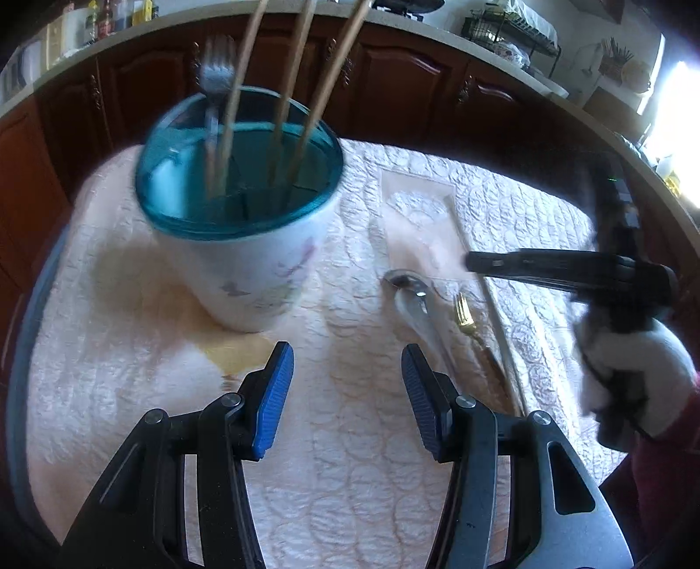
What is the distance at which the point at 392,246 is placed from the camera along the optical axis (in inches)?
10.57

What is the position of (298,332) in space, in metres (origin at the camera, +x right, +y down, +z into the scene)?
(-0.036, 0.035, 0.201)

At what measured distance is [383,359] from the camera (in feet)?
0.652

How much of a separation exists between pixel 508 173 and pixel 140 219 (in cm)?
123.1

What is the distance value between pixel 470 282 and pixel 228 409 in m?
0.256

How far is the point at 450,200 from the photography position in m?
0.304

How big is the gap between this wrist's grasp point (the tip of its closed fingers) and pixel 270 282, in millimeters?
56

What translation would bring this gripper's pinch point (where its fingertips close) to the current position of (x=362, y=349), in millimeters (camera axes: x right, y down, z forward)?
(12, 13, 70)

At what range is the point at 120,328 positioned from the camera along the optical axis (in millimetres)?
162

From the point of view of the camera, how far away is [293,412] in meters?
0.164

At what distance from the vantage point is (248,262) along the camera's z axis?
0.118m

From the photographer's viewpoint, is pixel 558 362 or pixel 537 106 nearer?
pixel 558 362

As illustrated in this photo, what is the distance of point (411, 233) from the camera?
0.926 ft

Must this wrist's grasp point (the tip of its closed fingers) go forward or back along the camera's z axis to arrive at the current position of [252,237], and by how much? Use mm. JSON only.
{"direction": "back", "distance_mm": 26}

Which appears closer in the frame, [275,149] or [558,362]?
[275,149]

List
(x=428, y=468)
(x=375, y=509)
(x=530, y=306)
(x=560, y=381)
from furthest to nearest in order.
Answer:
(x=530, y=306), (x=560, y=381), (x=428, y=468), (x=375, y=509)

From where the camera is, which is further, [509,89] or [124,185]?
[509,89]

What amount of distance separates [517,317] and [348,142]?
0.274 m

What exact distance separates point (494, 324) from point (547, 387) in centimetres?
9.1

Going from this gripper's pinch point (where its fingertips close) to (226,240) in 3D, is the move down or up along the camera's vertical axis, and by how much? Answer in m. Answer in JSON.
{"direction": "up", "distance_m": 0.053}

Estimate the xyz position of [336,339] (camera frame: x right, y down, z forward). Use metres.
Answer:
(-0.007, 0.040, 0.203)

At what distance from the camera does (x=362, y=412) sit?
0.567 ft

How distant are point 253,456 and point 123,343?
0.177m

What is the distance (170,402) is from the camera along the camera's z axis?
0.144 metres

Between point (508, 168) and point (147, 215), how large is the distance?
4.042 feet

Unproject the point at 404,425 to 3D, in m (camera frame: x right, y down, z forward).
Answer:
(0.041, 0.099, 0.171)

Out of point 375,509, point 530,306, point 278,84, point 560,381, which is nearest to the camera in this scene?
point 375,509
